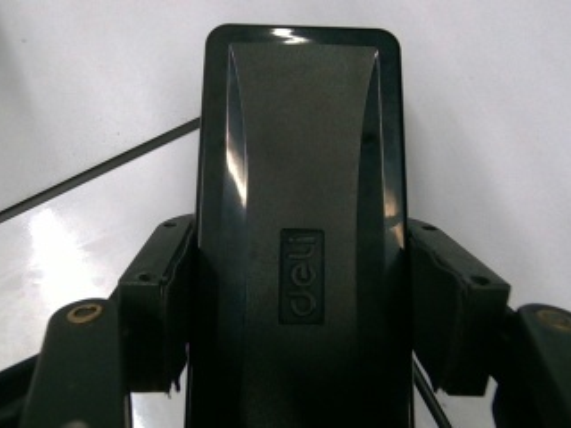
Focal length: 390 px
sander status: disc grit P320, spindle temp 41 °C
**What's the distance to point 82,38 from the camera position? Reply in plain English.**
Point 82,38 has a depth from the camera of 12.8 cm.

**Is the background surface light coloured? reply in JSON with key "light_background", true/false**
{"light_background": true}

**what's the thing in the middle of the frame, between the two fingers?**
A black plastic item marked "deli", possibly a stapler

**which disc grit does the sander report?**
P320

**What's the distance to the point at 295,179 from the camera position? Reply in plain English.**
The estimated depth of the point at 295,179 from the camera is 8.0 cm.

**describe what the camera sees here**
A glossy black rectangular item with a matte centre panel and an embossed "deli" logo sits between two black gripper fingers. Behind it is a pale, slightly shiny surface with a thin dark line, like a cable, running off to the left.

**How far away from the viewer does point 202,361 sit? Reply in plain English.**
The scene depth at point 202,361 is 7.3 cm.

